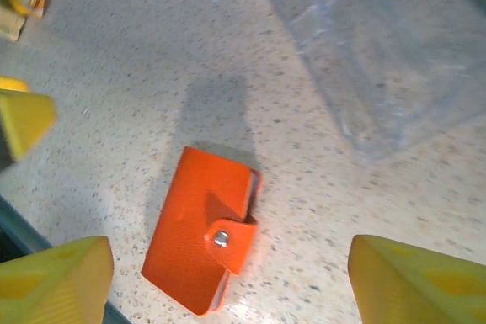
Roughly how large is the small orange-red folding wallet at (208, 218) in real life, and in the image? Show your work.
True size ~ 9.9 cm
Edges: (180, 302), (229, 161)
Apparent size = sqrt((229 - 180)**2 + (302 - 161)**2) = 149 px
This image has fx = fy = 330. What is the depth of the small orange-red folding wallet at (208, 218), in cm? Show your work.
Depth = focal length * true size / apparent size = 330 * 9.9 / 149 = 21.9 cm
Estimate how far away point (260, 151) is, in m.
0.239
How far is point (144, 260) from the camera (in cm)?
26.9
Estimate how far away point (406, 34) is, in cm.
20.5
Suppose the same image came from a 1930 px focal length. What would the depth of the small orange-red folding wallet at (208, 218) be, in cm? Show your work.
Depth = focal length * true size / apparent size = 1930 * 9.9 / 149 = 128.2 cm
